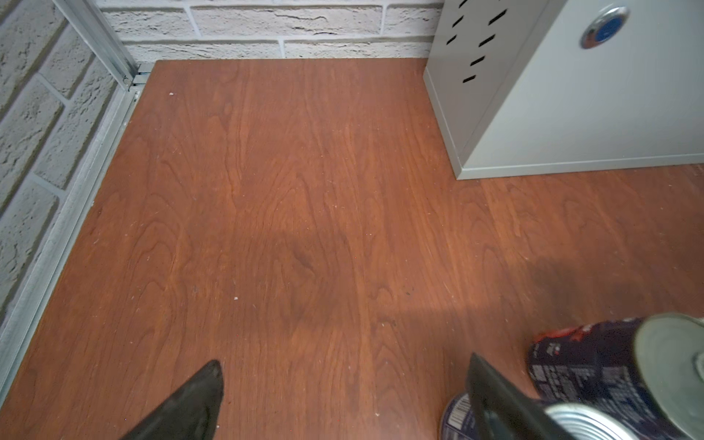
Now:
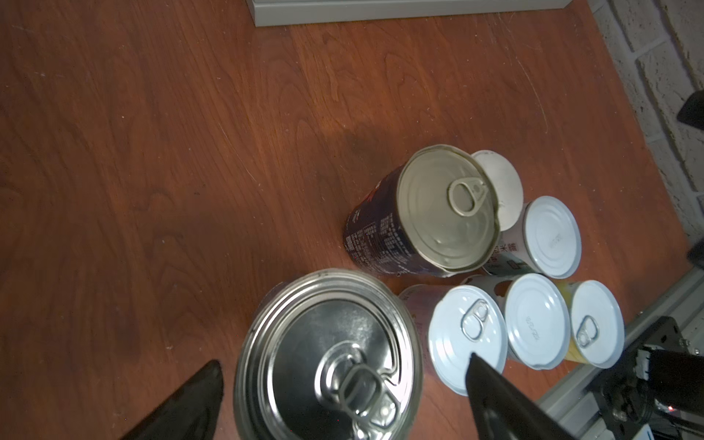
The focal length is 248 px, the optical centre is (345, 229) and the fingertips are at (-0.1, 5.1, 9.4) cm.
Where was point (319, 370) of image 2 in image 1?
out of view
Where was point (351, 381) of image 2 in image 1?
out of view
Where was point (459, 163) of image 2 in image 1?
[701, 334]
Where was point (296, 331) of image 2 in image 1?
out of view
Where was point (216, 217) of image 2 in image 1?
[419, 316]
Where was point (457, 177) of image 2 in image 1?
[701, 348]
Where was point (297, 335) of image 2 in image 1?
out of view
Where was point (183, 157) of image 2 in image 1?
[401, 265]
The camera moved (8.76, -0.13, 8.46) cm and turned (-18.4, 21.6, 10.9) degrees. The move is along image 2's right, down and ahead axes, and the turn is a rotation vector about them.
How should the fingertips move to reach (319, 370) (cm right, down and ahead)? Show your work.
Match in image 1: out of view, so can't triangulate
Depth: about 11.0 cm
Right of the camera: about -1.2 cm
Down from the camera: about 5.9 cm
Offset = (right, down, depth) - fingertips = (-1.2, 5.9, 11.0) - (-0.1, 5.1, 9.4) = (-1.1, 0.8, 1.6) cm
Would the fingertips close on that exact spot? maybe
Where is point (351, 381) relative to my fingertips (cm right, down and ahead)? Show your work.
Match in image 1: out of view, so can't triangulate
Depth: about 11.3 cm
Right of the camera: about 0.3 cm
Down from the camera: about 6.5 cm
Offset = (right, down, depth) - fingertips = (0.3, 6.5, 11.3) - (-0.1, 5.1, 9.4) = (0.4, 1.4, 1.9) cm
Would the fingertips close on that exact spot? no
